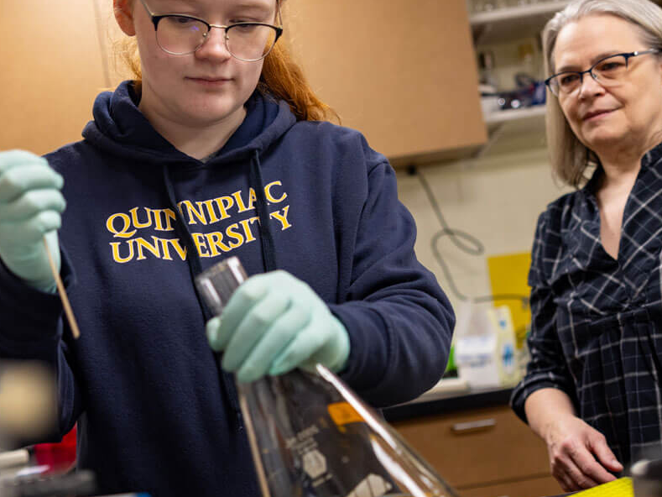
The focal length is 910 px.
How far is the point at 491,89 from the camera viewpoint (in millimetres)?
3026

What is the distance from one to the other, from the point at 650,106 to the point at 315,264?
872mm

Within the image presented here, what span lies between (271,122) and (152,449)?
0.42 meters

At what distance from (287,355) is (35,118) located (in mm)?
2284

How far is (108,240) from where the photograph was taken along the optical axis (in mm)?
1009

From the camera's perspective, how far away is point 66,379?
37.7 inches

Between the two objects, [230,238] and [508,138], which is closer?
[230,238]

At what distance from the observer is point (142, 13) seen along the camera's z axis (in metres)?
1.02

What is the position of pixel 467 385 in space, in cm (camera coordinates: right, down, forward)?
(38, 39, 262)

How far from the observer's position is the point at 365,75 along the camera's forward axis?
113 inches

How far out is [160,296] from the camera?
1.00 meters

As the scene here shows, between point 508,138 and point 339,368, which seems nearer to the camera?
point 339,368

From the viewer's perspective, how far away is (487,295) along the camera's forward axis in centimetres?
322

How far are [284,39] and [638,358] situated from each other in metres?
0.75

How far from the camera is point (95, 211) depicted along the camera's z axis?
102cm

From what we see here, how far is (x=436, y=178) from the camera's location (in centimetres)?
325

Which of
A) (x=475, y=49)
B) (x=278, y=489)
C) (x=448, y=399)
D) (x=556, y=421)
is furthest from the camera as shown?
(x=475, y=49)

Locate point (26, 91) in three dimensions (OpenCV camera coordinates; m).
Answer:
(-0.94, -0.48, 2.70)

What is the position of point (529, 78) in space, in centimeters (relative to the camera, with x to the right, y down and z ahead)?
(66, -57, 318)

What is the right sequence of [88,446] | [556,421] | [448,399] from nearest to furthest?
[88,446] → [556,421] → [448,399]

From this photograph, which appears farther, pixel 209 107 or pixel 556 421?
pixel 556 421

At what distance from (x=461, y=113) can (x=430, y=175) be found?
1.27ft

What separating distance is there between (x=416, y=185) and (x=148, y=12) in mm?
2281
